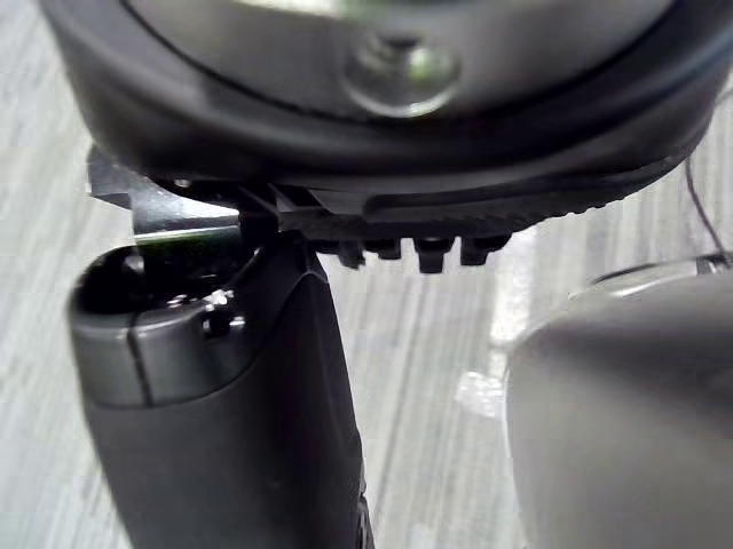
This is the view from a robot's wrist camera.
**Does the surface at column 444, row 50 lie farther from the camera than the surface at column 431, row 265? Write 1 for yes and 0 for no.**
0

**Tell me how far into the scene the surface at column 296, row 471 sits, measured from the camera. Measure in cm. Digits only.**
6.1

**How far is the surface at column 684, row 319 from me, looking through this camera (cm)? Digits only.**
17.7

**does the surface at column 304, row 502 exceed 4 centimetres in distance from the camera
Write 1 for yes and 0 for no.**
1

